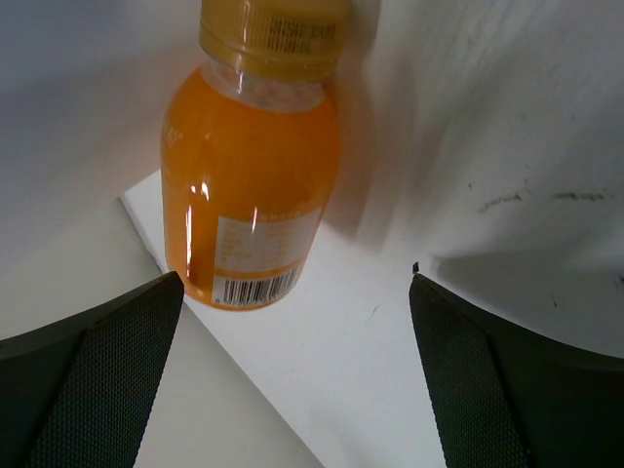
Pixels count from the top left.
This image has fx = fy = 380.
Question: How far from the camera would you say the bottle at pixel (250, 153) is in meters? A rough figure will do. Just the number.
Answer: 0.11

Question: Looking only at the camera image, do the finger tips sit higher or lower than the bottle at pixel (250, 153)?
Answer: lower

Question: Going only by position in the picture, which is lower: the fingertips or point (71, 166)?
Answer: the fingertips

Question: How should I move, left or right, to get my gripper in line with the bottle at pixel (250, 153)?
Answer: left

